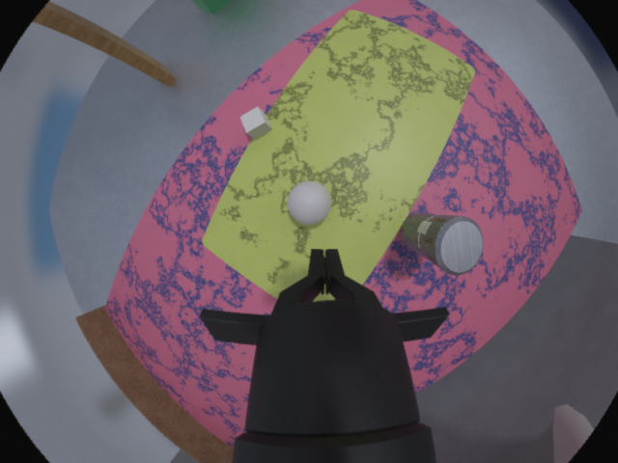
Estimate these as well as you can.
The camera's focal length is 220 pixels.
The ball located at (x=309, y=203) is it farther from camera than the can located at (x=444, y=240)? yes
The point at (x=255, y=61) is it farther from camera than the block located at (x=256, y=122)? yes
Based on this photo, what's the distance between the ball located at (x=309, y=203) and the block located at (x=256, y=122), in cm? 14.7 cm
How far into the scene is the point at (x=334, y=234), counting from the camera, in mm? 306 mm
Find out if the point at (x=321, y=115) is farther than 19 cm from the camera yes
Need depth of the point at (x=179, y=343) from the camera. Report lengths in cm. 39.8 cm
